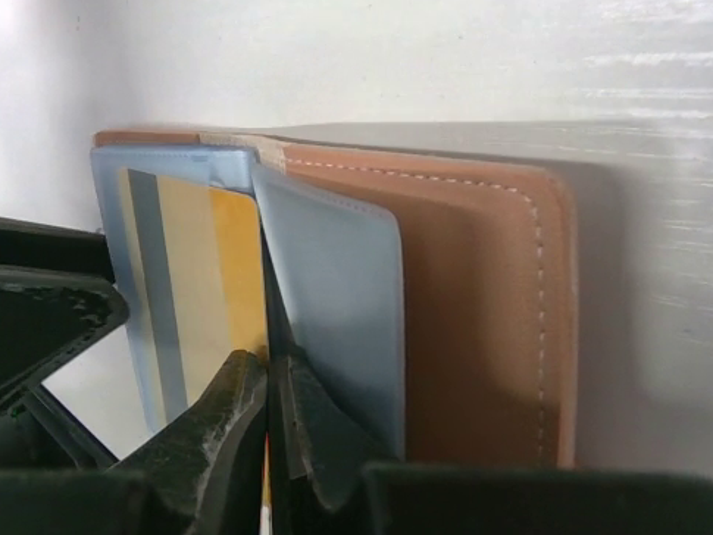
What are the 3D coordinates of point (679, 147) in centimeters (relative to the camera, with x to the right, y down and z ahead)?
(3.8, -1.4, 8.0)

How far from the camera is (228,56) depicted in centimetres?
13.9

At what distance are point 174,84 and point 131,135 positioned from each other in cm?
3.3

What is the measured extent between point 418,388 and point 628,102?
56 mm

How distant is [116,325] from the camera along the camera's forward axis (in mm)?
168

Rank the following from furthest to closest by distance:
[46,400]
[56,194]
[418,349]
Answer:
[46,400]
[56,194]
[418,349]

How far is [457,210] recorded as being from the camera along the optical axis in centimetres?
9.8

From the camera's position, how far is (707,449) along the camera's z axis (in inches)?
3.43

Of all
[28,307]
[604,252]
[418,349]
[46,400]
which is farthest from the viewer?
[46,400]

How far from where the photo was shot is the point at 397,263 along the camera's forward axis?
0.336ft

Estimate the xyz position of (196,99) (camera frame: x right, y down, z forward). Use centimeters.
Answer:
(-3.9, -4.1, 15.3)

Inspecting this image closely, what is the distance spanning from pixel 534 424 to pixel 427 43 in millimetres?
60

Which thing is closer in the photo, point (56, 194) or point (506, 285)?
point (506, 285)

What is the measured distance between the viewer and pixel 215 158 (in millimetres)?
138

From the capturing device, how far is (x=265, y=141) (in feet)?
0.44

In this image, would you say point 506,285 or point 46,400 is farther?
point 46,400

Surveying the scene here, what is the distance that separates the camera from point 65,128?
0.736 ft

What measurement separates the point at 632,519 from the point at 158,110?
162 millimetres

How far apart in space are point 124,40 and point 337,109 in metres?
0.09

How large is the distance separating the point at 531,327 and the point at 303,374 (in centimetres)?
4.5

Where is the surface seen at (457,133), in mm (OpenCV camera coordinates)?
(15, -21, 101)

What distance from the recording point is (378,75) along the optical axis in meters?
0.11

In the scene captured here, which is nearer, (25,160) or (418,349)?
(418,349)
